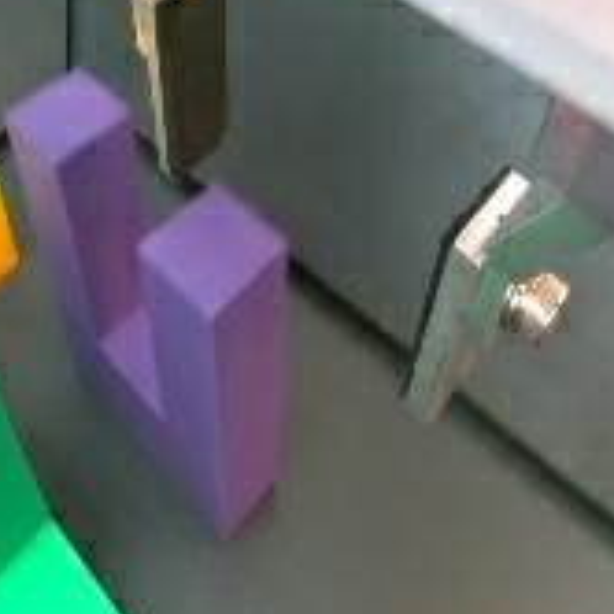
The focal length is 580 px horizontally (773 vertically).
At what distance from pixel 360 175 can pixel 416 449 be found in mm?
100

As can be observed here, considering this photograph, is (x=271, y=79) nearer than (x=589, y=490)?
No

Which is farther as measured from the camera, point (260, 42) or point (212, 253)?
point (260, 42)

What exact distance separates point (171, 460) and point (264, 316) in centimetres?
7.7

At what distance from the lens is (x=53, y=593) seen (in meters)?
0.161

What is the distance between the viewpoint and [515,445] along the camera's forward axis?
258mm

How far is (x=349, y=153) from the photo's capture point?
0.287m

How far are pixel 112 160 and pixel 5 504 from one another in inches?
3.57

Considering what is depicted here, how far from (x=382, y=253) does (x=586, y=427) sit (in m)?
0.102

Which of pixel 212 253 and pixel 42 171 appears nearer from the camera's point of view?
pixel 212 253

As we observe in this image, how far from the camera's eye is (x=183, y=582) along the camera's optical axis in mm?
212

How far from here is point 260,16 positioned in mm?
309

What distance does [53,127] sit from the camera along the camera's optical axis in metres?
0.185

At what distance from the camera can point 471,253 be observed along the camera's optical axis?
0.367 feet

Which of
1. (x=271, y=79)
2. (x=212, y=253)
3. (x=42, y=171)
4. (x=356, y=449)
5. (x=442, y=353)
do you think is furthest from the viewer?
(x=271, y=79)

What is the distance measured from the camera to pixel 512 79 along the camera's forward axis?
0.849 feet

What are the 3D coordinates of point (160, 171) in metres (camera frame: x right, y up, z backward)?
(-0.085, 0.058, -0.334)

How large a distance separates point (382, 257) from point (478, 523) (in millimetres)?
99

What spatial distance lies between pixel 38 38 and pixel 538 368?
1.040 feet

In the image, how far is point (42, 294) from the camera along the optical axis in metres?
0.281

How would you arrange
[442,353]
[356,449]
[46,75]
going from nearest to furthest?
[442,353] < [356,449] < [46,75]

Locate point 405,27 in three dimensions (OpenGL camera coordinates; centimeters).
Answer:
(4.4, 9.5, -27.6)

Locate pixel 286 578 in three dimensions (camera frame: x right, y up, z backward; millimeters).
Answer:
(-8, -78, -217)
